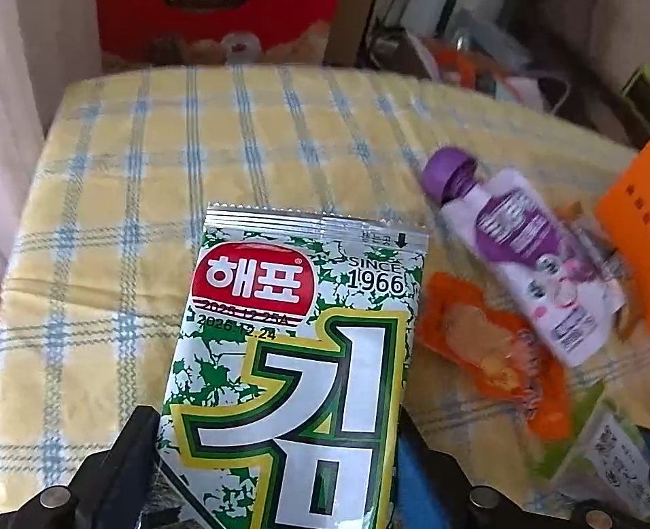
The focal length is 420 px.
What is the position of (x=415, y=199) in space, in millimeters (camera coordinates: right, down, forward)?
(46, -33, 211)

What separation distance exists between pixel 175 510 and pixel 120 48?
1.680 ft

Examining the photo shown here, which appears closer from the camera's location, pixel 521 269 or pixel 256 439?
pixel 256 439

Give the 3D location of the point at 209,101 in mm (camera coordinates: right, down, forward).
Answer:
(-64, -95, 224)

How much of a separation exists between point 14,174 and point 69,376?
0.149 meters

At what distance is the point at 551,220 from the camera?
198 millimetres

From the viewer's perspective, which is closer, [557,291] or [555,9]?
[557,291]

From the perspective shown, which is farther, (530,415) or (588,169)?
(588,169)

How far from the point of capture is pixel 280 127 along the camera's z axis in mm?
221

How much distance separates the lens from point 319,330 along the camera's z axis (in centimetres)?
12.1

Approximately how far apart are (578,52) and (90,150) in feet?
3.279

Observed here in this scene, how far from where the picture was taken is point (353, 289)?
128 mm

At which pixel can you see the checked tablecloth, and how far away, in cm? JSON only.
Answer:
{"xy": [136, 175], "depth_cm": 18.2}

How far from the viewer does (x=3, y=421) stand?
0.109 m

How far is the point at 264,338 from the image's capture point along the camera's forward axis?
0.389ft

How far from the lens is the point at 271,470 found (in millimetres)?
96

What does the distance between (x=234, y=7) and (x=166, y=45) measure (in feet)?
0.314

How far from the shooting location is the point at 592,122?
2.233 ft

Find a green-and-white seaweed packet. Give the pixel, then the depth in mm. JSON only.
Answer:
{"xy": [285, 413], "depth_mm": 106}
